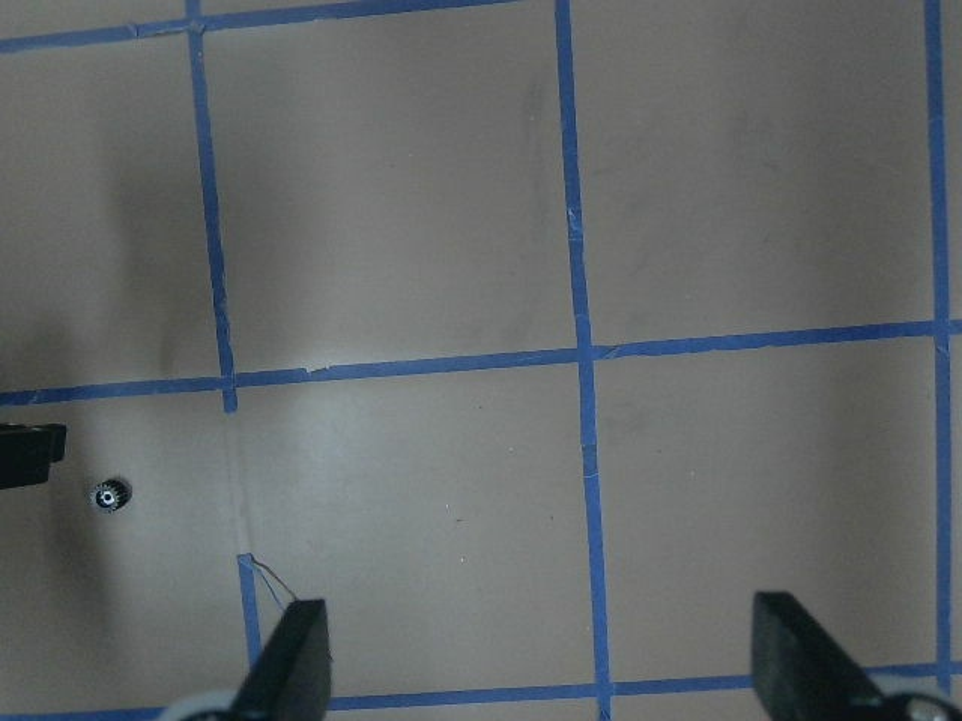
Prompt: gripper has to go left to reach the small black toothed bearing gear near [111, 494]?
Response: yes

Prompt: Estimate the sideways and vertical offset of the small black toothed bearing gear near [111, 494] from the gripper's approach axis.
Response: 27.3 cm to the left, 6.7 cm down

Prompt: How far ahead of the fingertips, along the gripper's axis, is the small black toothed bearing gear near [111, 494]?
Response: 31.5 cm

